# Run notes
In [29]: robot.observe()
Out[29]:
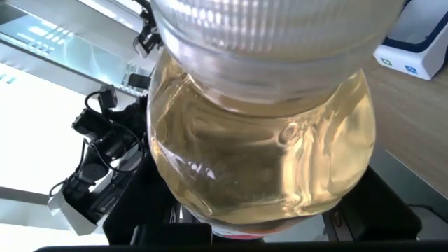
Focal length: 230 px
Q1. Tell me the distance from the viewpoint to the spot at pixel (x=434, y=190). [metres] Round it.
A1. 0.31

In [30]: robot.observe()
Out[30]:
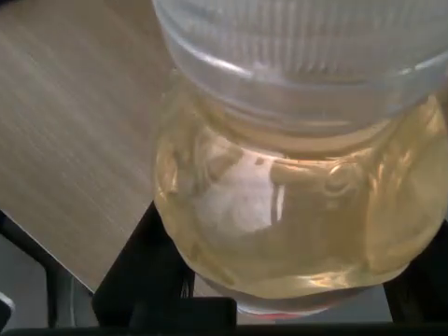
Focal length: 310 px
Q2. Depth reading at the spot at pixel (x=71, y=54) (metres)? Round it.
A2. 0.42

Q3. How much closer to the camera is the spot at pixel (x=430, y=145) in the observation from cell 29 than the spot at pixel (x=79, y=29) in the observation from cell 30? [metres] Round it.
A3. 0.10

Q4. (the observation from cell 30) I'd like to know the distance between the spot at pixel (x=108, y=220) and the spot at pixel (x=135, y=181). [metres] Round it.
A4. 0.05

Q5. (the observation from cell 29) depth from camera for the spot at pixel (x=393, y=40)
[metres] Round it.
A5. 0.38

